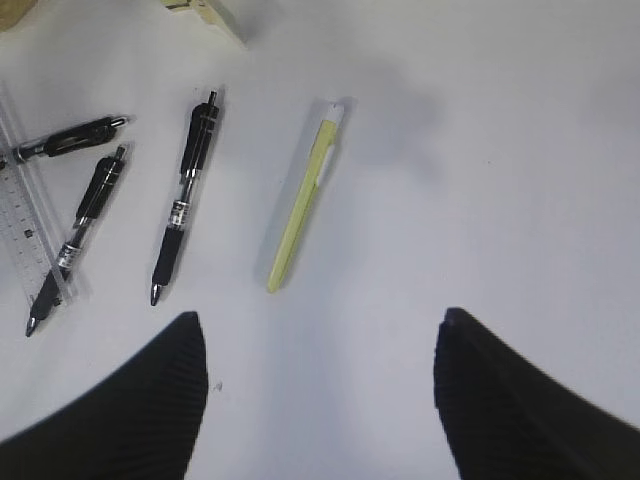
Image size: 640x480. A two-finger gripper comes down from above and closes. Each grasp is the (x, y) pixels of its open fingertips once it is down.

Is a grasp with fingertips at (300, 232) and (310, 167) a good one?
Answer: No

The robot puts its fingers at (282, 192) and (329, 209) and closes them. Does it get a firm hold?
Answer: Yes

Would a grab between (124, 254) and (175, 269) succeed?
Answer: No

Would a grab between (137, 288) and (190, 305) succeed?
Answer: No

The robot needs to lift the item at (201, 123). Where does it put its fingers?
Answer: [[161, 193], [208, 207]]

